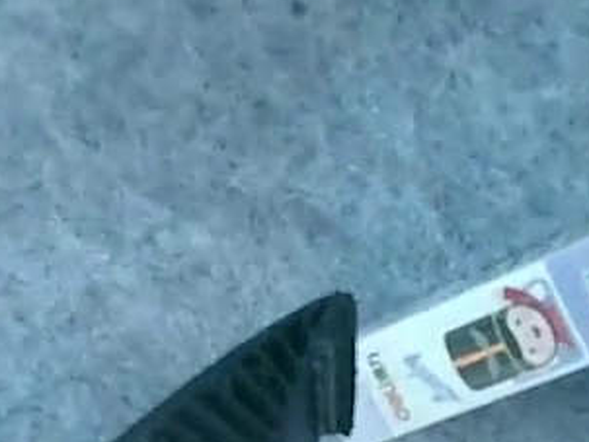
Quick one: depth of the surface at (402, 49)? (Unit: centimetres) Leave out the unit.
13.7
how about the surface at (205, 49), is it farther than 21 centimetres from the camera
No
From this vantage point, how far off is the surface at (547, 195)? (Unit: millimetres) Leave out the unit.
132
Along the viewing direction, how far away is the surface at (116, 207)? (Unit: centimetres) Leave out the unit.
17.3
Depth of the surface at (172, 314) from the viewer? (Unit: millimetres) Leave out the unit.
172
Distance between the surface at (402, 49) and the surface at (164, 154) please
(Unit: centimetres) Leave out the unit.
5.1
